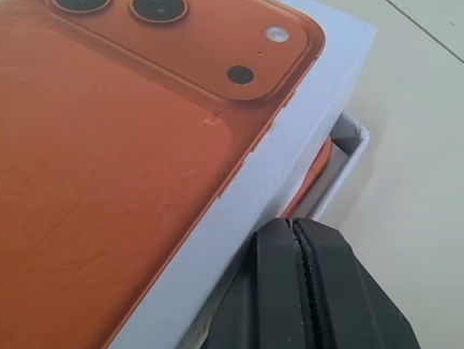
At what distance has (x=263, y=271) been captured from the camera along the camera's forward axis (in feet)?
0.239

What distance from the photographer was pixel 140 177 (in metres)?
0.086

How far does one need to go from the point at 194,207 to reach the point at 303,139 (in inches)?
1.19

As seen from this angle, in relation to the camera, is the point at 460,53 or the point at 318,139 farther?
the point at 460,53

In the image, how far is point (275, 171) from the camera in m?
0.090

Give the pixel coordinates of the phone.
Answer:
(318, 166)

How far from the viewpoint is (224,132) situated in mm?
94

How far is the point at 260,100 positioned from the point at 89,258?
52 millimetres

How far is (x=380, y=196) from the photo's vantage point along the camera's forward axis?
0.154 metres

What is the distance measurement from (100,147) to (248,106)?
0.111 ft

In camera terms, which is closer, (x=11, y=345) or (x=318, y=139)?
(x=11, y=345)

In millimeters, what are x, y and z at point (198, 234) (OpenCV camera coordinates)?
(-6, 11, 80)

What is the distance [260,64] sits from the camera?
107mm

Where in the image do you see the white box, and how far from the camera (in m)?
(352, 146), 0.152 m

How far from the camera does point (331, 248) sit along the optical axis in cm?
7.8

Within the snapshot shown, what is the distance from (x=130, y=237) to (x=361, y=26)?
0.087 meters

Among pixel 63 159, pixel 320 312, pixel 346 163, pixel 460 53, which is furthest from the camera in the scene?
pixel 460 53

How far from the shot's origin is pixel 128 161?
0.288 ft

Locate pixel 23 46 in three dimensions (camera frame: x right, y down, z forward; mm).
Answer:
(-48, -29, 102)
